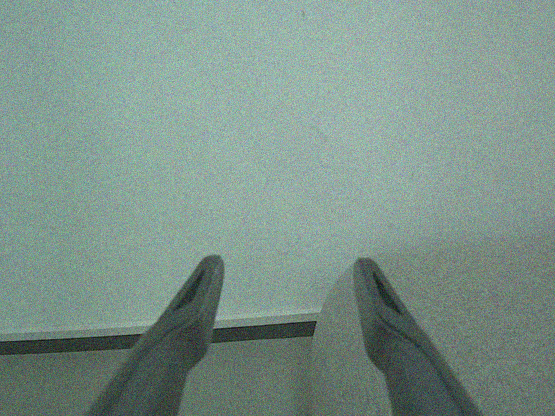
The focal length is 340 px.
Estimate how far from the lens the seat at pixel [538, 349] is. Approximately 20.4 centimetres
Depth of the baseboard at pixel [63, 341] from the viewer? Approximately 69.1 centimetres
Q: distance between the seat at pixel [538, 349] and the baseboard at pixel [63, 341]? Approximately 82.1 centimetres
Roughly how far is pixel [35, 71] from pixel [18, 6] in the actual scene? Approximately 8.3 centimetres
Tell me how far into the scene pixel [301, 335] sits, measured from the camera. Approximately 69.2 centimetres
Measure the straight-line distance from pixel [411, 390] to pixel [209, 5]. Approximately 53.7 centimetres
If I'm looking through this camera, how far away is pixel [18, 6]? Approximately 48.1 centimetres
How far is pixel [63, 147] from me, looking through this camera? Approximately 55.3 centimetres
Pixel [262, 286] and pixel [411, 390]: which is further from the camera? Pixel [262, 286]
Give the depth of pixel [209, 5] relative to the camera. Approximately 48.4 centimetres
